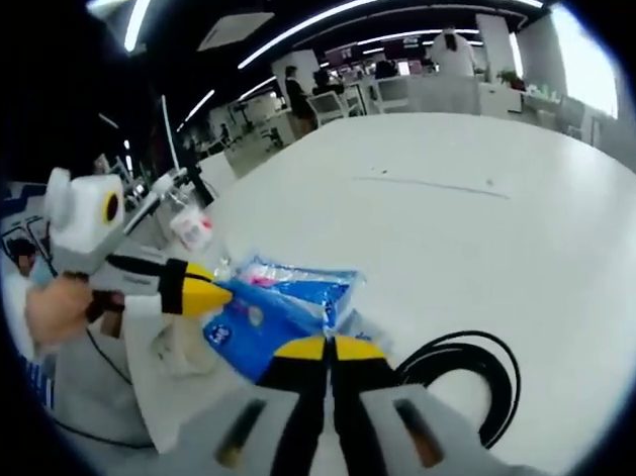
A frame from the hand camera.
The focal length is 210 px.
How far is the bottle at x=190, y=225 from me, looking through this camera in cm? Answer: around 26.1 cm
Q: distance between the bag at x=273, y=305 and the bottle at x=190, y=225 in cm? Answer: around 19.6 cm
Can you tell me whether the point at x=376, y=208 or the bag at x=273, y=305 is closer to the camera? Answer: the bag at x=273, y=305
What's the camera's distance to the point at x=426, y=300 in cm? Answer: around 17.6 cm
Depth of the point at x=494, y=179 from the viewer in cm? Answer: around 26.0 cm
